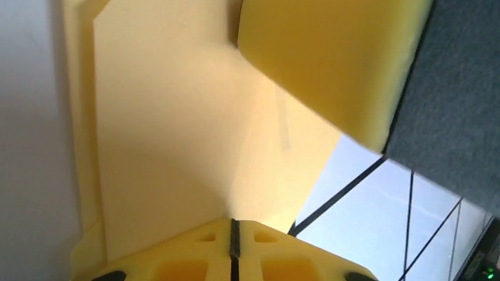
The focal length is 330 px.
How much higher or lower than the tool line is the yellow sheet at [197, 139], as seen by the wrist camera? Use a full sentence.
According to the wrist camera, the yellow sheet at [197, 139] sits relative to the claw's center line at 32 millimeters up.

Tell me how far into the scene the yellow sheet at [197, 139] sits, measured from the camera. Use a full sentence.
Looking through the camera, the yellow sheet at [197, 139] is about 80 millimeters away.

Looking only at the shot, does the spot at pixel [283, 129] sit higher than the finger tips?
Yes.

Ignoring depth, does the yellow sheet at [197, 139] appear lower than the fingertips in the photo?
No.

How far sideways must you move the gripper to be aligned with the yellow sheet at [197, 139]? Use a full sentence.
Measured left/right from the fingertips, the yellow sheet at [197, 139] sits 9 millimeters left.

